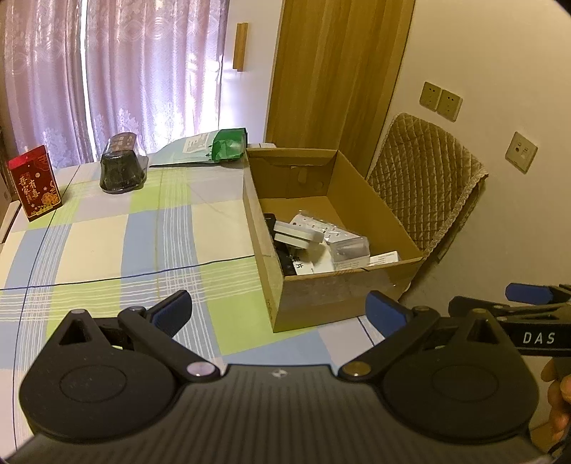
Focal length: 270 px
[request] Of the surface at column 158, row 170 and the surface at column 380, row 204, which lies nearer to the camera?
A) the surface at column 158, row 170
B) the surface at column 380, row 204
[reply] B)
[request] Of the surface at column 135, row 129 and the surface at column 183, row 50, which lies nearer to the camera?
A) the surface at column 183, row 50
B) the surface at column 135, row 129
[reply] A)
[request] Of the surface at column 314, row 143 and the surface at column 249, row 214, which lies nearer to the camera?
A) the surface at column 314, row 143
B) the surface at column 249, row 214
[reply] B)
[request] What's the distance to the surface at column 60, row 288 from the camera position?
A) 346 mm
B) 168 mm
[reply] A)
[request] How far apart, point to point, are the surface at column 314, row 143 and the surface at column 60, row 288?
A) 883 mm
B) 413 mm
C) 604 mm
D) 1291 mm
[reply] A)
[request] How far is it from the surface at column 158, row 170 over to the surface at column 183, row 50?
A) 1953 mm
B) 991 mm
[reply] B)
